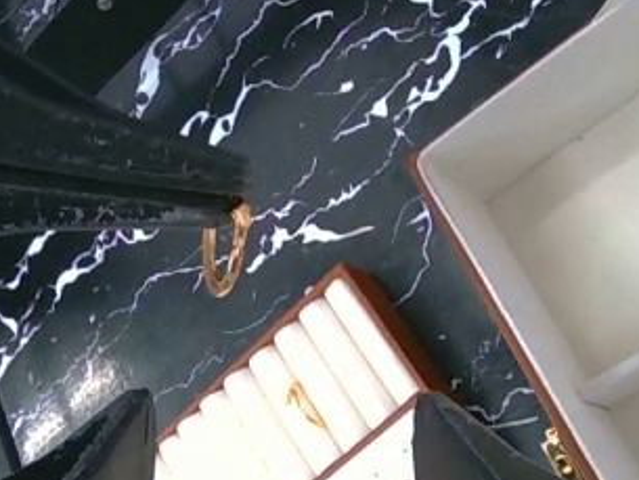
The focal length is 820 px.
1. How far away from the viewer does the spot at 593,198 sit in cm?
28.9 centimeters, roughly.
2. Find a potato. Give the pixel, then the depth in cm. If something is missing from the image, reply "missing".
missing
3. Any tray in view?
Yes.
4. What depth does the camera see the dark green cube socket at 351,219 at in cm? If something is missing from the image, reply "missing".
missing
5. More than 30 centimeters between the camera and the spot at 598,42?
No.
